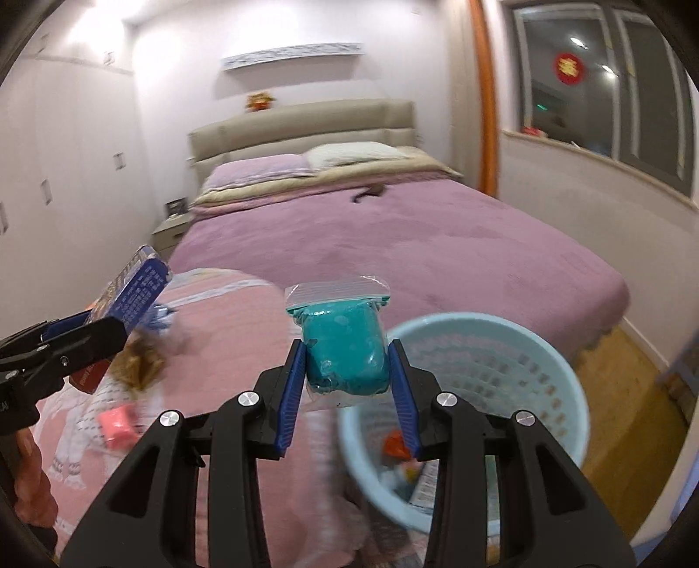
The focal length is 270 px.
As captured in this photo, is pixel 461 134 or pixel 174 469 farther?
pixel 461 134

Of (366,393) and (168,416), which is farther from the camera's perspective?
(366,393)

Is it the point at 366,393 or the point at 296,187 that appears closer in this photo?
the point at 366,393

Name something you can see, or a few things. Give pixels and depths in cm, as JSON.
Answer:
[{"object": "blue basket", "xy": [564, 372], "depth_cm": 22.2}, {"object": "beige padded headboard", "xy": [300, 127], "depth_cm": 180.8}]

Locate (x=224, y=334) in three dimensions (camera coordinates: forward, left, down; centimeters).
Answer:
(30.5, 15.4, 6.3)

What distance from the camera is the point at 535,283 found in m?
0.636

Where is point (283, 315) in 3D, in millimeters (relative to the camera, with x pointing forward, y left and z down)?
(325, 82, 39)

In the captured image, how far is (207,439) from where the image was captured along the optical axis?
0.202ft

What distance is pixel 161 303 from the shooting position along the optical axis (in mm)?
372

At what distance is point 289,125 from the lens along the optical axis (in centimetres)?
177.7

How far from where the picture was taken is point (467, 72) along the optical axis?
1.576 m

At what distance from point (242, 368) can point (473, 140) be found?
2.393 meters

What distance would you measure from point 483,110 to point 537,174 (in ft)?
2.293

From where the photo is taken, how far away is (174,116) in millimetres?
1581

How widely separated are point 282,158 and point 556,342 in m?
1.740

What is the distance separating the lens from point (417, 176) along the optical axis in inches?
64.00

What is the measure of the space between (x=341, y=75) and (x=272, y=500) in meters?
2.538

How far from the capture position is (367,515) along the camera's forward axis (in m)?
0.255
